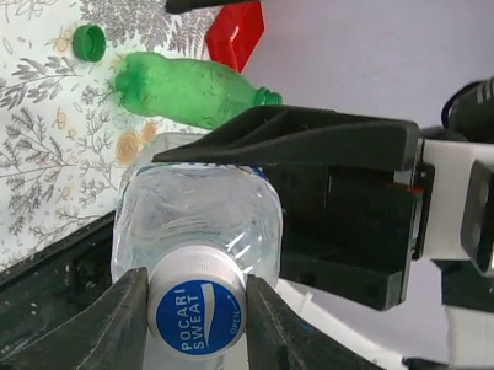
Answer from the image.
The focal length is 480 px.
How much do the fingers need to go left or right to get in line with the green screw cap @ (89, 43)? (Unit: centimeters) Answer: From here, 9.7 centimeters left.
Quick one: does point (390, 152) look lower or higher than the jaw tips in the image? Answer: In the image, point (390, 152) appears higher than the jaw tips.
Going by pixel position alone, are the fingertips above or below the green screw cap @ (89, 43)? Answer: The fingertips appear below the green screw cap @ (89, 43) in the picture.
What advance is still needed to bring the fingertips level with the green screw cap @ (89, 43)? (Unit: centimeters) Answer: Roughly 30.5 centimeters.
